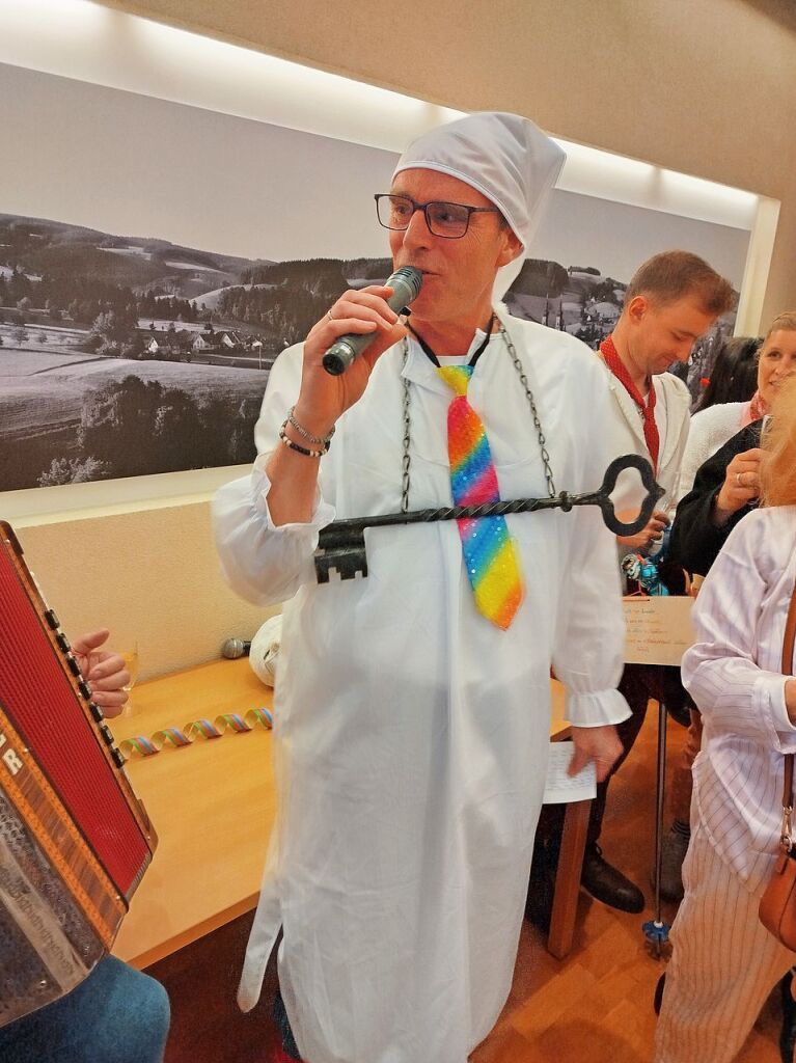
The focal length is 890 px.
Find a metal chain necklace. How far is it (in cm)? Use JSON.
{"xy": [532, 412], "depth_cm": 103.1}
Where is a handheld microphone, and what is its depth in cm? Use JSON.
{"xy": [358, 342], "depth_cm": 79.4}
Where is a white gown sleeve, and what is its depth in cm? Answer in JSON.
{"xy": [591, 581], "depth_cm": 112.3}
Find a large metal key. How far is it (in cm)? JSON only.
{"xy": [353, 530], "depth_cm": 93.6}
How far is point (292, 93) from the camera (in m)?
1.48
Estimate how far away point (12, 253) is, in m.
1.22
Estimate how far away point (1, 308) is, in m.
1.22
